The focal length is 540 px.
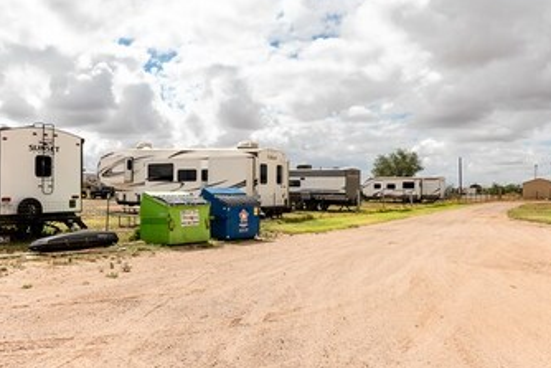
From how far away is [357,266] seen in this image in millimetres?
12091

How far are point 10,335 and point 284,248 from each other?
32.1ft

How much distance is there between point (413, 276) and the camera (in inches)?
437

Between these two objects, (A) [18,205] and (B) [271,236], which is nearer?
(A) [18,205]

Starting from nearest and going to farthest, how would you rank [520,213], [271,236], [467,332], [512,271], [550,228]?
[467,332] < [512,271] < [271,236] < [550,228] < [520,213]

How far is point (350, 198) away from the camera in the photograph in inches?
1479

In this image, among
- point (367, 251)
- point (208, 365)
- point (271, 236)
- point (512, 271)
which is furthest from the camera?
point (271, 236)

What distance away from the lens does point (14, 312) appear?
7.18 meters

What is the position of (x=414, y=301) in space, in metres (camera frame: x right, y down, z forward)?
(2.14, 1.84, 8.87)

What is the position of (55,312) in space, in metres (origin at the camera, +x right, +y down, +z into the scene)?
(-3.09, 1.81, 7.27)

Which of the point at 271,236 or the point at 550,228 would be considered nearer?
the point at 271,236

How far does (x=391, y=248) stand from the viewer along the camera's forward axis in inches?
613

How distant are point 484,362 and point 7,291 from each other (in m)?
7.09

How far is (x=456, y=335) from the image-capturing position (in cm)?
693

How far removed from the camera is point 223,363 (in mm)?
5549

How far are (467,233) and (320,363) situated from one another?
655 inches

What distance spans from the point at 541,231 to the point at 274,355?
1968 cm

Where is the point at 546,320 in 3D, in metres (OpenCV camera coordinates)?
(3.60, 1.85, 7.87)

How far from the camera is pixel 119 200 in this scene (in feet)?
85.2

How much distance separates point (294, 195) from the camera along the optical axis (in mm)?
37774

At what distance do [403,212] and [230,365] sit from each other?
34.2 meters

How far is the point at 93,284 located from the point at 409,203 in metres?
51.4

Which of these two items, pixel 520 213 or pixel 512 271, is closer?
pixel 512 271
